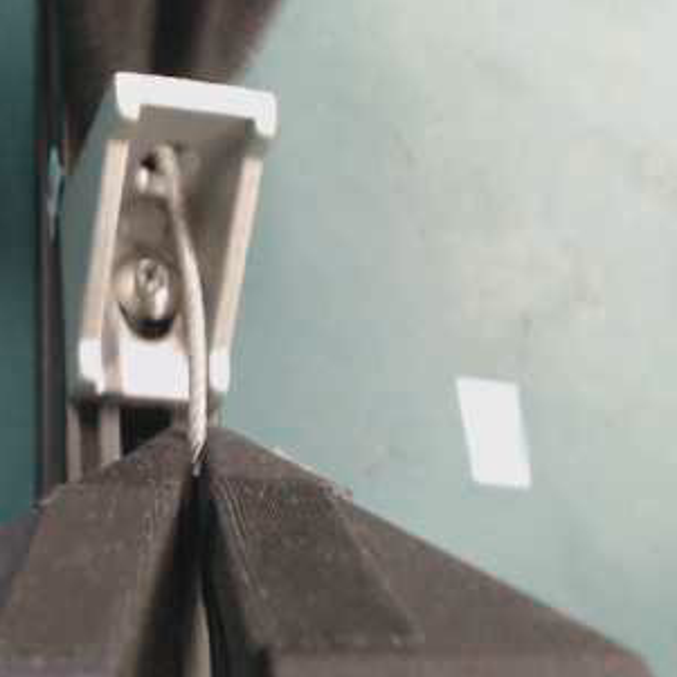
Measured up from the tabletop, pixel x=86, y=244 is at 4.6 centimetres.
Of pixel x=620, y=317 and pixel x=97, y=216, pixel x=97, y=216 is higher.
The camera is 18.5 centimetres above the tabletop.
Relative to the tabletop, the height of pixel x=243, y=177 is 5.7 centimetres.
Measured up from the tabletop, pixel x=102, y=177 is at 5.5 centimetres.
